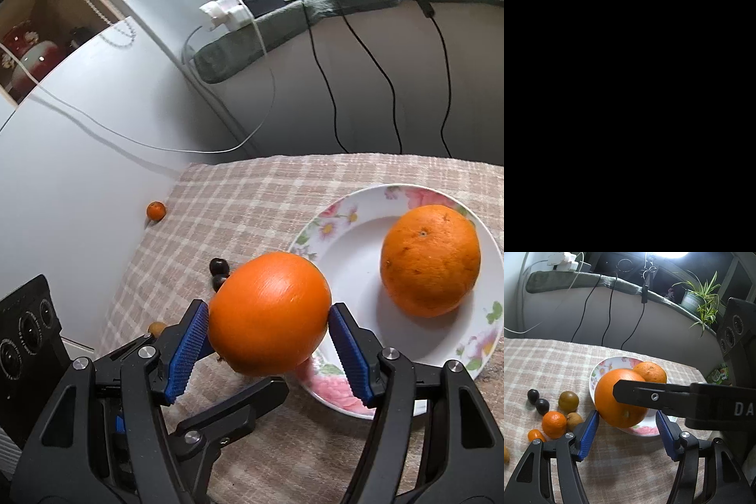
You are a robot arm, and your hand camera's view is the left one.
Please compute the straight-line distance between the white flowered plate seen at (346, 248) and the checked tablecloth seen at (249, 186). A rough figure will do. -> roughly 19 cm
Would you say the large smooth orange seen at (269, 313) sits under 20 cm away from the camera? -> yes
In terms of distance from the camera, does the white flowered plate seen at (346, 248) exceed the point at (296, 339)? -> yes
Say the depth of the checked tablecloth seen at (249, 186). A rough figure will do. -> Approximately 33 cm.
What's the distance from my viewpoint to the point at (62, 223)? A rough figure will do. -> Its depth is about 33 cm.
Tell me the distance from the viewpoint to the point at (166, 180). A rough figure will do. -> Its depth is about 48 cm.
